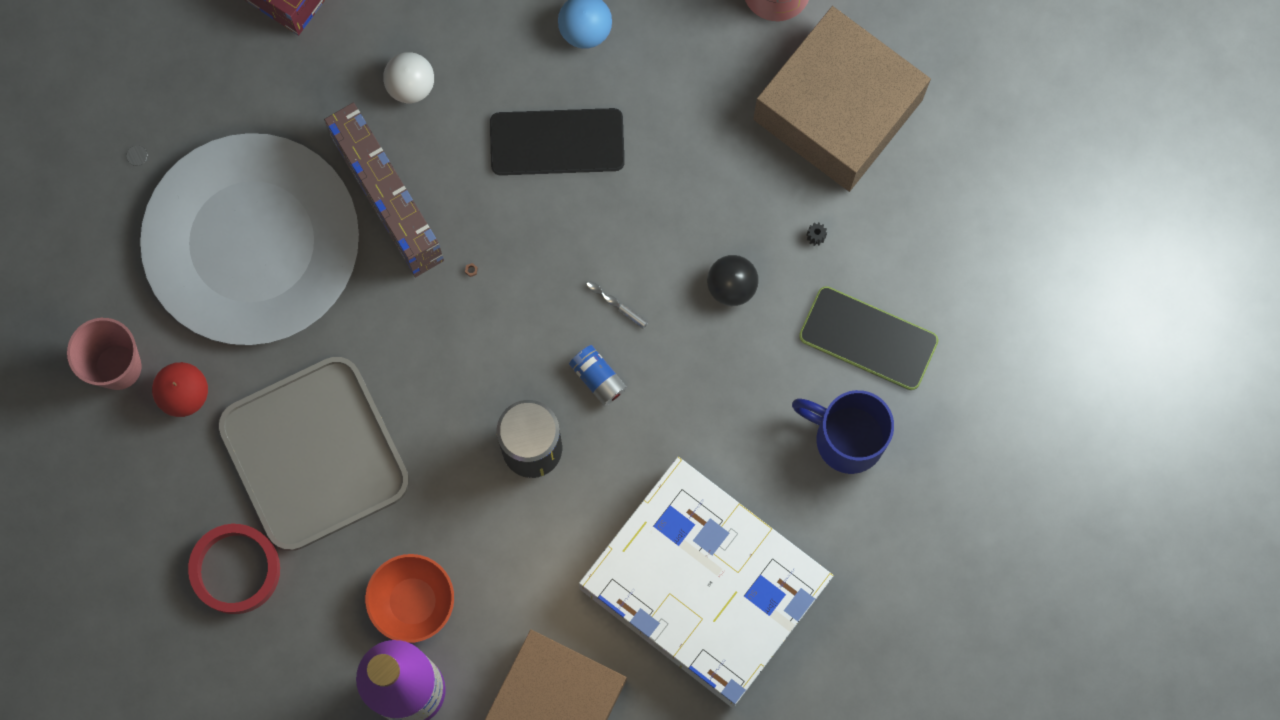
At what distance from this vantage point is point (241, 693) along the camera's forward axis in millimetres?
2647

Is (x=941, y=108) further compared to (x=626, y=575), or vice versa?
(x=941, y=108)

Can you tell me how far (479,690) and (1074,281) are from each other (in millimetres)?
796

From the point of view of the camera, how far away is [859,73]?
106.37 inches

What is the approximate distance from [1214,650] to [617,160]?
0.845 metres

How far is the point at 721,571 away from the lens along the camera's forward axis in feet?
8.565

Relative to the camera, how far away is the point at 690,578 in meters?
2.609

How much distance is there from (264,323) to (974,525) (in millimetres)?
809

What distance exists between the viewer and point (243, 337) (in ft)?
8.879

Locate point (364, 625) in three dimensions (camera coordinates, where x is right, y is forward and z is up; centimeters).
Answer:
(-29.8, 266.2, -28.7)

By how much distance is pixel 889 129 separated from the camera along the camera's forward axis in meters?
2.689

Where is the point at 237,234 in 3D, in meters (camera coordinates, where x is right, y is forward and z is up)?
(-0.448, 2.743, 0.140)

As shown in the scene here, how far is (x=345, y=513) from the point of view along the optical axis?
2683 millimetres

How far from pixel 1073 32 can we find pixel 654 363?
2.006 feet

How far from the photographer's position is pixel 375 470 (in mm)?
2692
